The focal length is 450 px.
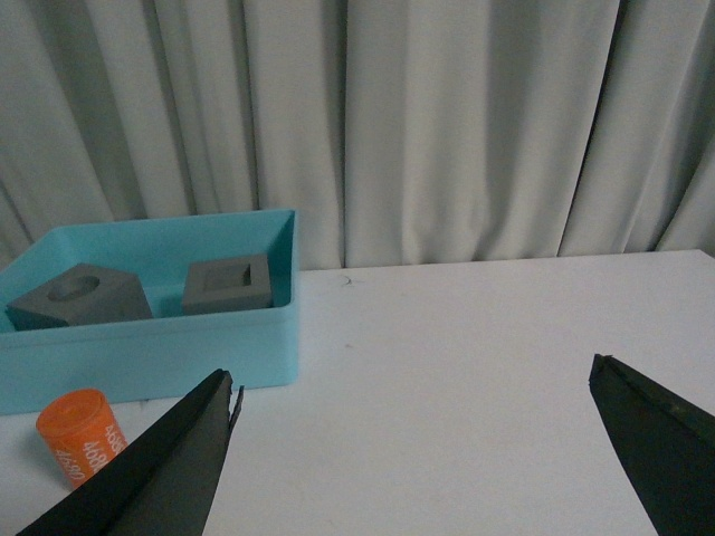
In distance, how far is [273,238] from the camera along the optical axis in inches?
23.95

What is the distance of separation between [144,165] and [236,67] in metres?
0.166

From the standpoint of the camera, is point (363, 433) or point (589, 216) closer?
point (363, 433)

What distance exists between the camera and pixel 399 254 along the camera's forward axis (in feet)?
2.138

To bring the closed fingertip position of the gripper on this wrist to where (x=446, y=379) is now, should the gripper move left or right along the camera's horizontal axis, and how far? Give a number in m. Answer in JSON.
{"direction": "right", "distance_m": 0.084}

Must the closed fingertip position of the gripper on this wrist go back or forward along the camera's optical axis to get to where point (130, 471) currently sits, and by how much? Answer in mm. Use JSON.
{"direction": "back", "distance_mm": 32}

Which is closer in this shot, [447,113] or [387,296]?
[447,113]

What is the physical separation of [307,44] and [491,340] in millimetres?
396

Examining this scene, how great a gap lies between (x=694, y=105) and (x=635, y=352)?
33.1cm

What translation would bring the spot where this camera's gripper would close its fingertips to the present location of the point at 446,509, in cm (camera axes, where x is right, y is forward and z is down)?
(6.1, 24.4, 16.2)

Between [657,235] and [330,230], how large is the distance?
1.625ft

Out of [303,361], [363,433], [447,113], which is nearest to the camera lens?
[363,433]

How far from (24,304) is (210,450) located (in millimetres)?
483

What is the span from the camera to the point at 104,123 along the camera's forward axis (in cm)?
54.5

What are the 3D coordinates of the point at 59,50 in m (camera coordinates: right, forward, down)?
(-0.341, 0.503, -0.255)

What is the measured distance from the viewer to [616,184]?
0.596 m

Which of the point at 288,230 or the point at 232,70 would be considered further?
the point at 288,230

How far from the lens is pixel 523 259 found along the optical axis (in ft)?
2.190

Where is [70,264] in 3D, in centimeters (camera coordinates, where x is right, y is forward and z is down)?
(-38.2, 58.7, -1.2)

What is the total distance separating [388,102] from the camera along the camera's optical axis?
1.688 ft

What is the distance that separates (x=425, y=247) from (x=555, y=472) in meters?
0.362

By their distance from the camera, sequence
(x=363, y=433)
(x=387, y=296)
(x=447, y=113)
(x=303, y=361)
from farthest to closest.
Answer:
(x=387, y=296)
(x=447, y=113)
(x=303, y=361)
(x=363, y=433)

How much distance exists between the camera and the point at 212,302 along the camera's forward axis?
17.59 inches

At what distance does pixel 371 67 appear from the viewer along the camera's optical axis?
49.5cm

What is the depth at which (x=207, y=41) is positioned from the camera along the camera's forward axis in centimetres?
48.0

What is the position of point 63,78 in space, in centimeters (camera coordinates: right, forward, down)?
(-34.3, 51.2, -22.7)

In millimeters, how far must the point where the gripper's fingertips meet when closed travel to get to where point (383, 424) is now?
338
